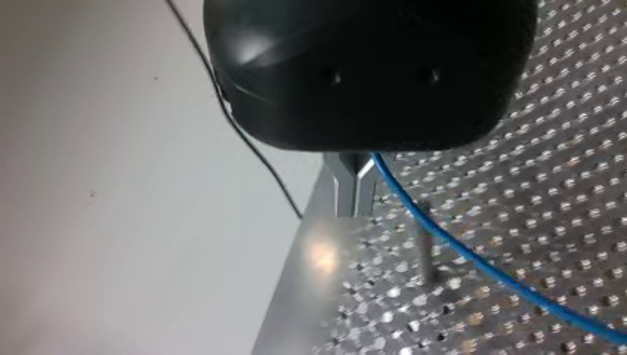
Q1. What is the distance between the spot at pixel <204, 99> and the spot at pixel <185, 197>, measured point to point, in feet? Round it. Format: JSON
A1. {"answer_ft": 1}

